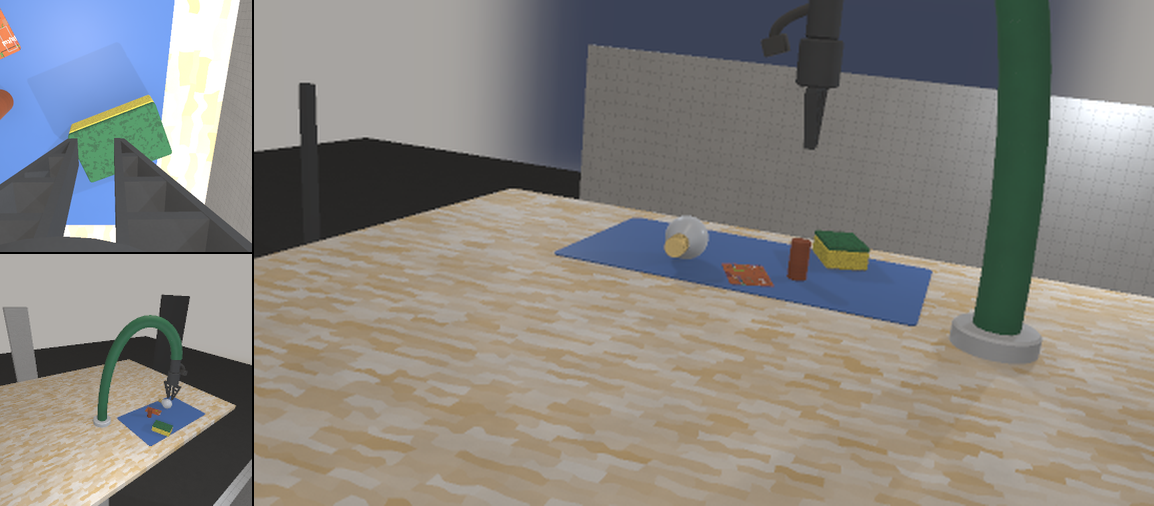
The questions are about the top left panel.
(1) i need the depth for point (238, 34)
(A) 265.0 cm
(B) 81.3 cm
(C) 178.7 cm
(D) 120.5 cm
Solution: B
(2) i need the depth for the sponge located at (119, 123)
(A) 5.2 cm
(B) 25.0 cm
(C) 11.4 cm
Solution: B
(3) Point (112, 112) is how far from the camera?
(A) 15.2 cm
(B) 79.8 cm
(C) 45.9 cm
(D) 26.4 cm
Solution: D
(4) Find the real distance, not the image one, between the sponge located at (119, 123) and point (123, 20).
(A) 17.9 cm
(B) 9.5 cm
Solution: B
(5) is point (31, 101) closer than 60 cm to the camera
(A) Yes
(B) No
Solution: A
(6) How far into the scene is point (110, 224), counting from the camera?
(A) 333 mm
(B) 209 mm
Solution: A
